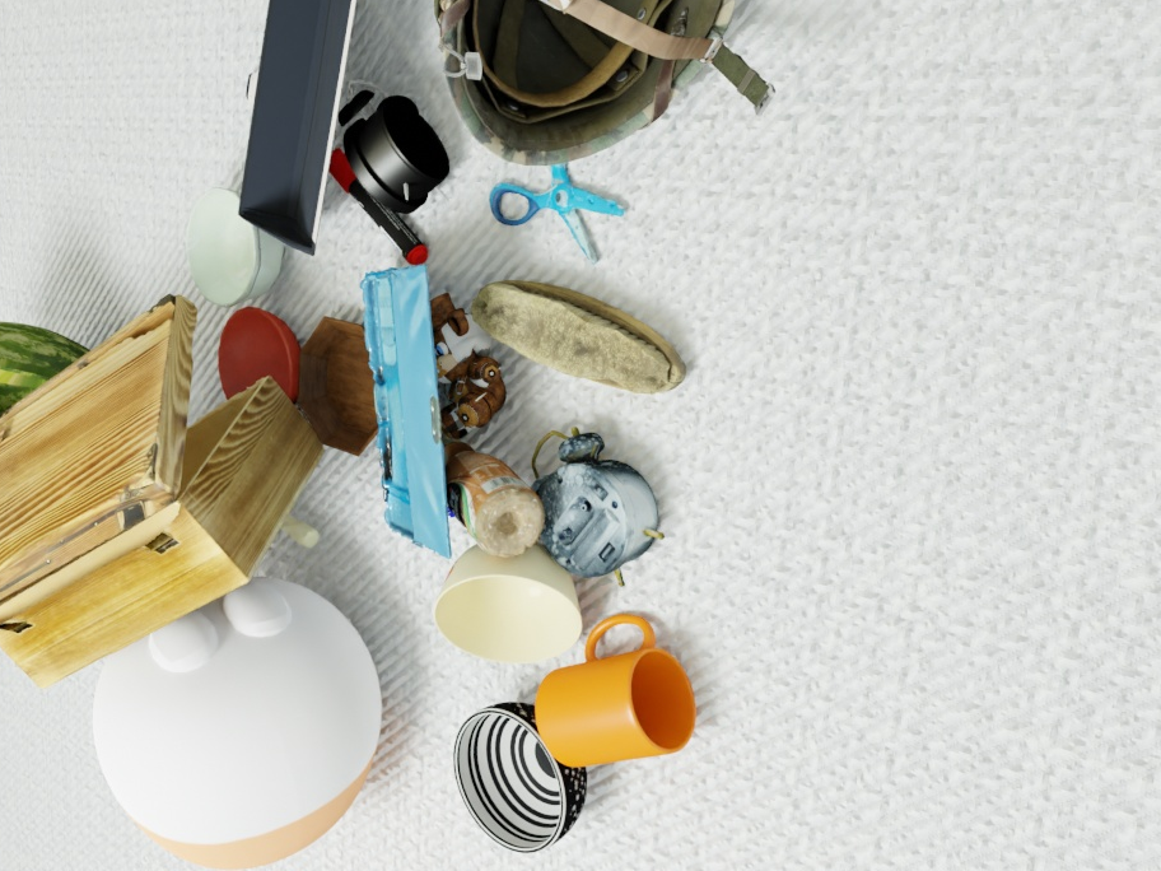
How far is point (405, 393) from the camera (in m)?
0.947
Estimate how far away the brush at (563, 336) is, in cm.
89.9
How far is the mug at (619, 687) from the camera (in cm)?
90.2
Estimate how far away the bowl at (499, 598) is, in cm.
95.0
